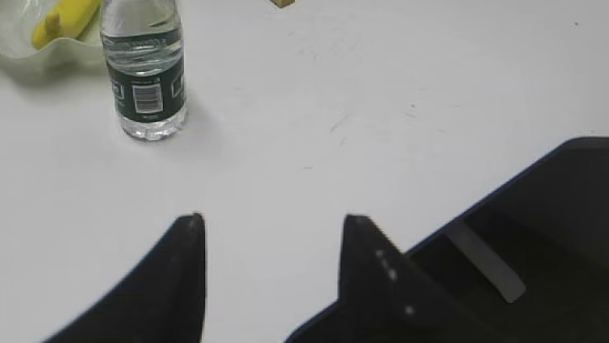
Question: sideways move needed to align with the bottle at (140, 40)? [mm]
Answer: Seen from the wrist camera, the bottle at (140, 40) is offset from the fingertips by 87mm left.

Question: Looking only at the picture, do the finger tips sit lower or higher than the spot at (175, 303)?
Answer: In the picture, the finger tips appear higher than the spot at (175, 303).

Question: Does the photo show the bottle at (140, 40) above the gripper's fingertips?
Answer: Yep.

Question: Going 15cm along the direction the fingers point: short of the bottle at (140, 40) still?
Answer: yep

